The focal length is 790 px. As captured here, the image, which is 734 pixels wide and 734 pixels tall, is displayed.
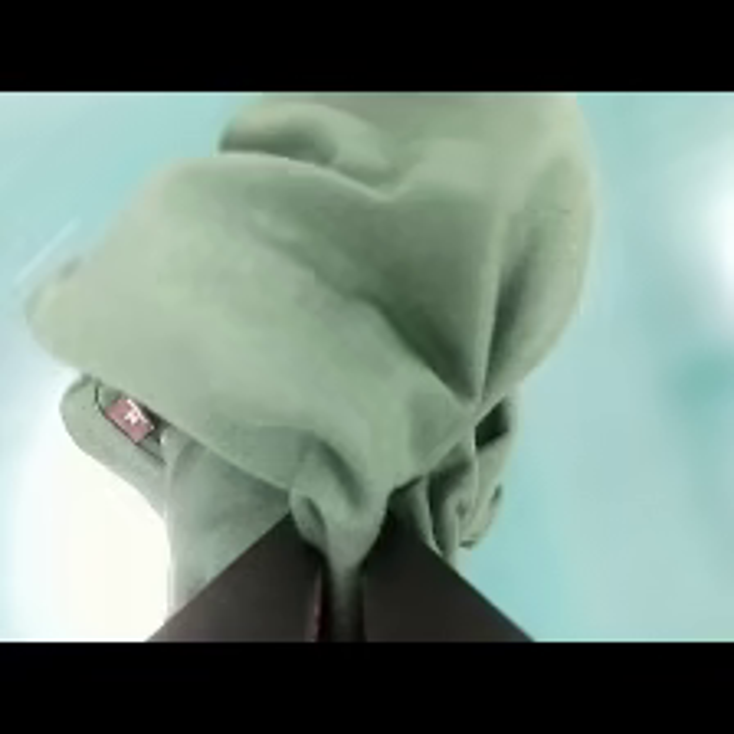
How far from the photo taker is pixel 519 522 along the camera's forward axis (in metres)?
0.452

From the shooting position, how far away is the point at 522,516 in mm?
452

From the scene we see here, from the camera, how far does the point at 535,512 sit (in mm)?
453
